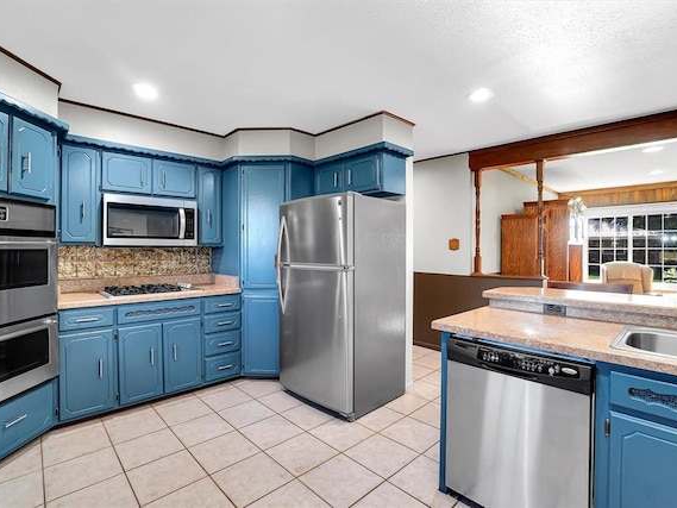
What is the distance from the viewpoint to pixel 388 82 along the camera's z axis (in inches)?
98.0

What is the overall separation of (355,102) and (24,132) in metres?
2.28

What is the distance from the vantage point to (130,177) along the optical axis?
308cm

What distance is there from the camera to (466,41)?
78.6 inches

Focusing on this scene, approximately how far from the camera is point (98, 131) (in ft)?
9.45

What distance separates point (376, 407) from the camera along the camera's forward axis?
290 cm

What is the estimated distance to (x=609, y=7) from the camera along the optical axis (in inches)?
68.0

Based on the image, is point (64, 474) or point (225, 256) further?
point (225, 256)

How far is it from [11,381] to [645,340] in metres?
3.53

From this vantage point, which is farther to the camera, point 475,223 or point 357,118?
point 475,223

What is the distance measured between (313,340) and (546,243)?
402cm

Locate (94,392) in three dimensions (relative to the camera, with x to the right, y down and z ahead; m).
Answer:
(-1.84, 1.04, 2.60)

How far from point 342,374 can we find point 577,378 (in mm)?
1607

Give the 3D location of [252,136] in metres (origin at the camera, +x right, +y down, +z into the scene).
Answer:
(-0.84, -1.15, 3.42)

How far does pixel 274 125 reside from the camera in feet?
11.0

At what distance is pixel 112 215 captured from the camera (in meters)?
2.93

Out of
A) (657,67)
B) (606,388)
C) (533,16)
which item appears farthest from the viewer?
(657,67)

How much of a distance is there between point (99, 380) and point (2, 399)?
24.4 inches

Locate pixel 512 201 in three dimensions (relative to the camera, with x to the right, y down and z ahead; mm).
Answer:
(2641, -798, 5440)

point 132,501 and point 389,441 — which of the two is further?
point 389,441

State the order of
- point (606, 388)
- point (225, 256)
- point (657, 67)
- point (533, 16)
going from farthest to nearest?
point (225, 256) > point (657, 67) > point (533, 16) > point (606, 388)

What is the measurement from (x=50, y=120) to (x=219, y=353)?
7.38 ft

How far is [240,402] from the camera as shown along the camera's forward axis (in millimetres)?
2982
